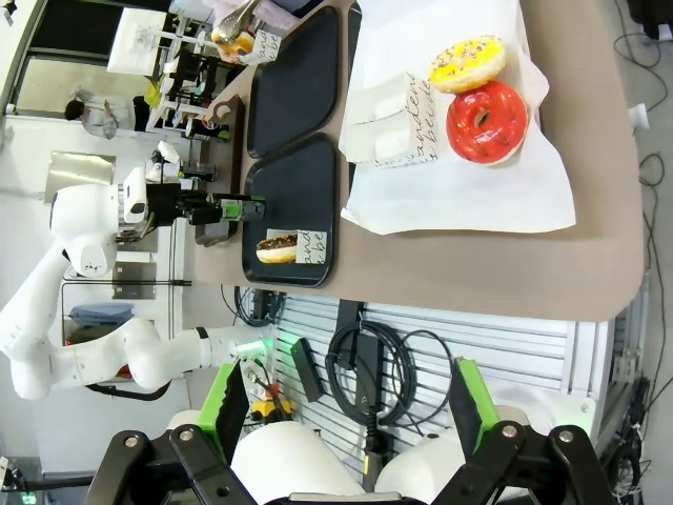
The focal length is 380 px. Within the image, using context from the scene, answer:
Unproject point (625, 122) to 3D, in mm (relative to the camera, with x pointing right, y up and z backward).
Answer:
(273, 130, -270)

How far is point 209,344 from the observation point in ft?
3.298

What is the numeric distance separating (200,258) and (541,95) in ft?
3.481

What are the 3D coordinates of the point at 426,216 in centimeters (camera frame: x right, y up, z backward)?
(10.3, 5.1, -43.1)

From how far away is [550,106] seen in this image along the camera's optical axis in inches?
13.10

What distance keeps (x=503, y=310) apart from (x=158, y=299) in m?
4.304

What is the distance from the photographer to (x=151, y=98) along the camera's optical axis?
2.906 meters

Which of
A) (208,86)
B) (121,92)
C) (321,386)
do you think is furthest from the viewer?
(121,92)

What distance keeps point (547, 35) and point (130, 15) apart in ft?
9.635

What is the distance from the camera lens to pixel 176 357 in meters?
0.936

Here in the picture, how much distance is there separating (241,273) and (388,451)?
520 millimetres

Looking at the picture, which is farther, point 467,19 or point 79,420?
point 79,420

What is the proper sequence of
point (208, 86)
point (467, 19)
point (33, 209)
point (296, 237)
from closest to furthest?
point (467, 19) → point (296, 237) → point (208, 86) → point (33, 209)

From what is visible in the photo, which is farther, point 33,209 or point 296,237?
point 33,209

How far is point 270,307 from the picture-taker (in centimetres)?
103.0

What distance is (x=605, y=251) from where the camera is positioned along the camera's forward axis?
294mm

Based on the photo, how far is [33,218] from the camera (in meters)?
3.150

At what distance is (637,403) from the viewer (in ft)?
2.415

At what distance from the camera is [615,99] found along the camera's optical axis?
0.275m

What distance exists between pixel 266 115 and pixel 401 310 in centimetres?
52.5

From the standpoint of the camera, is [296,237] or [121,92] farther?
[121,92]

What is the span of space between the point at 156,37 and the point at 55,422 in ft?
13.161

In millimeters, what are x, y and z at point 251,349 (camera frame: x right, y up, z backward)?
(-244, -256, -1048)
